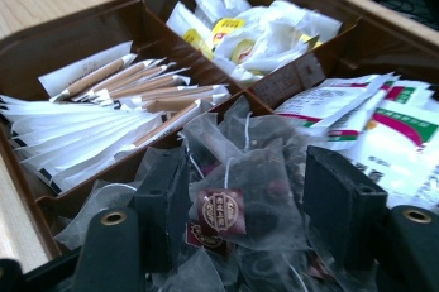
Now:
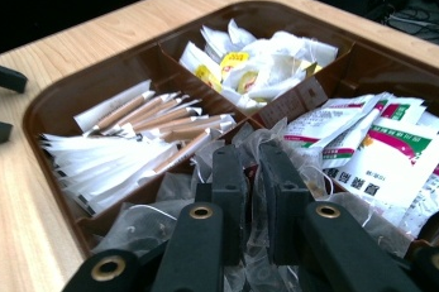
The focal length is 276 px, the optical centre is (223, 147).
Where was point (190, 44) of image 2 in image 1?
[179, 5]
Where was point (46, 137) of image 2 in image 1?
[2, 98]
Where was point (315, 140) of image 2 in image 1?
[316, 120]
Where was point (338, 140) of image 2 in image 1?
[341, 122]
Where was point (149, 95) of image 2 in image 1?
[130, 59]
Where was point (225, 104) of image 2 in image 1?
[217, 74]
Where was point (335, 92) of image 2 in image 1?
[334, 72]
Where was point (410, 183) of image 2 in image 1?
[416, 171]
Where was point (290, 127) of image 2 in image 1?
[286, 105]
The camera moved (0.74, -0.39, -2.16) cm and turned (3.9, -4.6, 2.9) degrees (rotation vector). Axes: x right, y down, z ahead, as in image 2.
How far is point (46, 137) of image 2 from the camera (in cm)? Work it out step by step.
Same point in image 1: (2, 98)
Lens distortion: small
Without the rotation = (2, 98) rotated by (-3.9, 4.6, -2.9) degrees = (36, 129)
Disparity in x = 36 − 46 = -10 px
Pixels from centre = 36 − 223 = -187 px
Depth = (focal length × move right − pixels from centre × move ahead) ÷ disparity = (276 × 0.74 − (-187) × (-2.16)) ÷ (-10) = (204.24 − 403.92) ÷ (-10) = -199.68 ÷ (-10) = 20.0 cm
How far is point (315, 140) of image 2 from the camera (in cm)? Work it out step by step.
Same point in image 1: (316, 120)
Lens distortion: small
Without the rotation = (316, 120) rotated by (-3.9, 4.6, -2.9) degrees = (340, 133)
Disparity in x = 340 − 315 = 25 px
Pixels from centre = 340 − 223 = 117 px
Depth = (focal length × move right − pixels from centre × move ahead) ÷ disparity = (276 × 0.74 − 117 × (-2.16)) ÷ 25 = (204.24 − (-252.72)) ÷ 25 = 456.96 ÷ 25 = 18.3 cm
